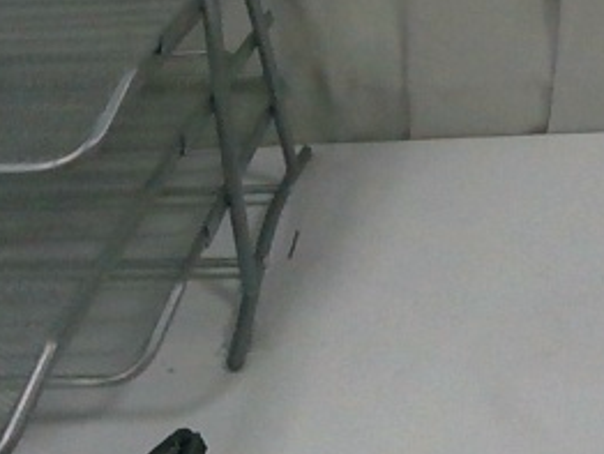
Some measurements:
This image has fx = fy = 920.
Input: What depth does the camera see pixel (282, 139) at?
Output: 716 mm
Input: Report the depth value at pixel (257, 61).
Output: 697 mm
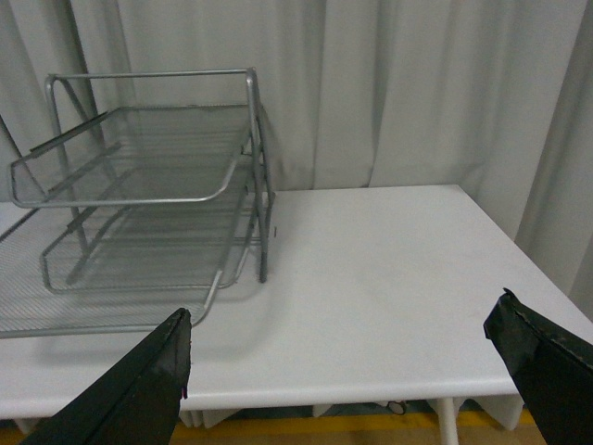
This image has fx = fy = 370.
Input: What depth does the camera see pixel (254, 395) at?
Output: 369 mm
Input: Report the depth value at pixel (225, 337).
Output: 434 mm
